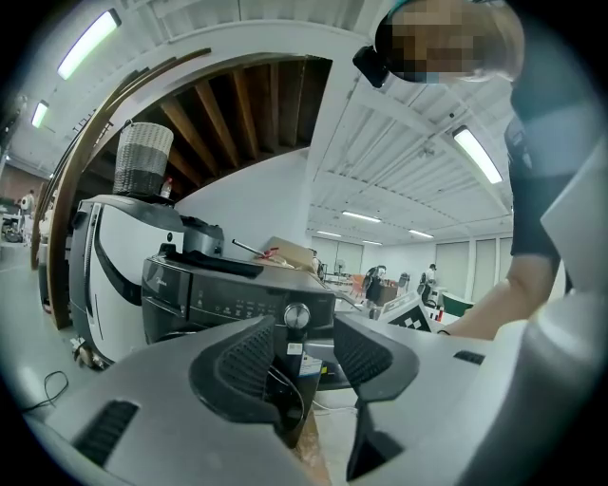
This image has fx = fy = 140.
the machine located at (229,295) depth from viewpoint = 31.7 cm.
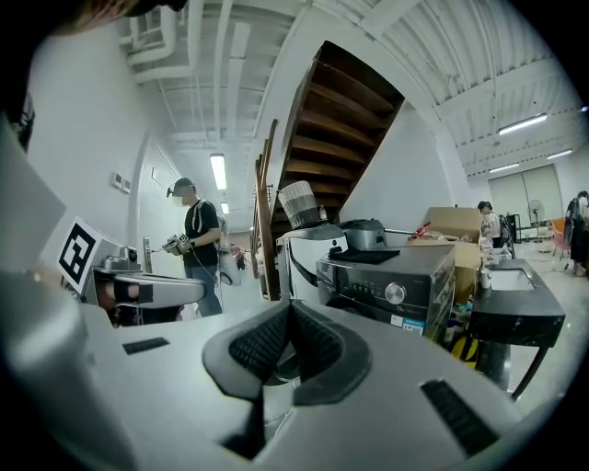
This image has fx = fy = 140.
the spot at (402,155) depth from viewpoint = 134.0 cm.
